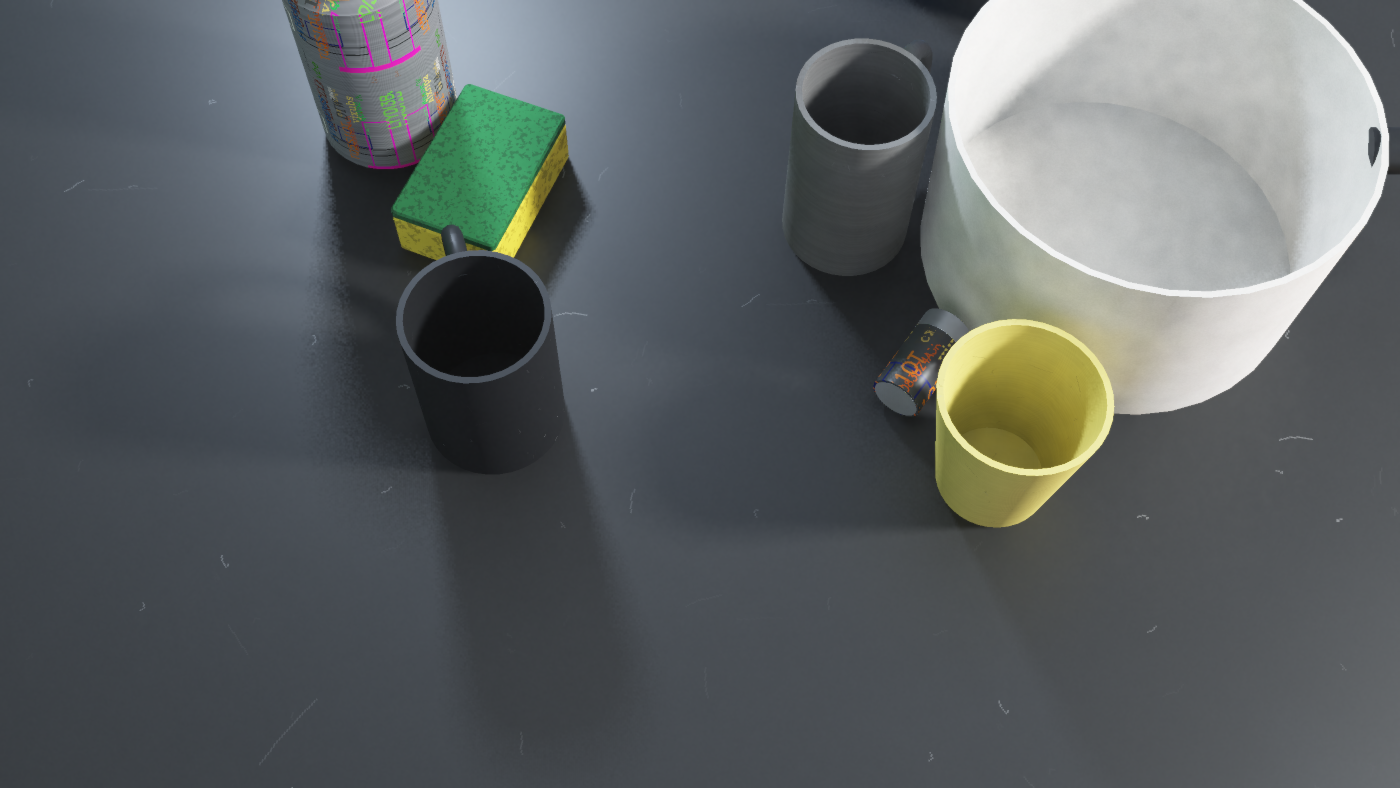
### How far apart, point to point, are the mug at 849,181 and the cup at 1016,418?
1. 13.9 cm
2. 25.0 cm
1.

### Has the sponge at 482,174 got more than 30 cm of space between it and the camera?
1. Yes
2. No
1.

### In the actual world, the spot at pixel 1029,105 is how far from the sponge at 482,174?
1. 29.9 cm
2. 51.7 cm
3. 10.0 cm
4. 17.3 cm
1.

